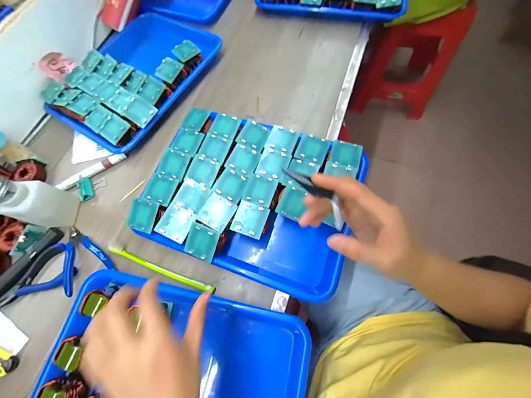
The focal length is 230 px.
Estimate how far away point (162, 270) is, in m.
0.35
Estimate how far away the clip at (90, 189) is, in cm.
41.6
